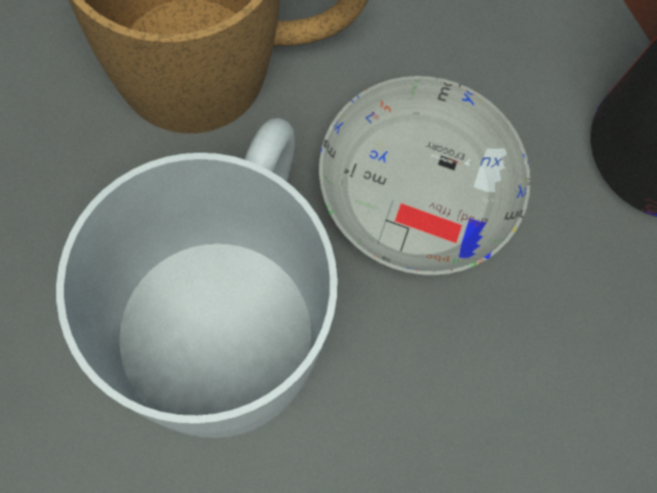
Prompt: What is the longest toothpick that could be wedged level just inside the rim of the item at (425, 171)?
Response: 80 mm.

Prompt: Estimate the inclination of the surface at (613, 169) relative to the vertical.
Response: 0°.

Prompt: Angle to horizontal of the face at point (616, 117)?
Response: 90°.

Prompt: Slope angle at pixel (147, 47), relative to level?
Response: 90°.

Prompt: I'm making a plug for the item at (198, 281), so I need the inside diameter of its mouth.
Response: 74 mm.

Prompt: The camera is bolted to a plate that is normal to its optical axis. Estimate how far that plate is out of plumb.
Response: 73°.

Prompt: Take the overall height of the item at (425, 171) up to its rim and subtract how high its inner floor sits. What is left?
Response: 16 mm.

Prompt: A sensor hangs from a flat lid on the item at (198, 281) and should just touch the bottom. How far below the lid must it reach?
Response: 82 mm.

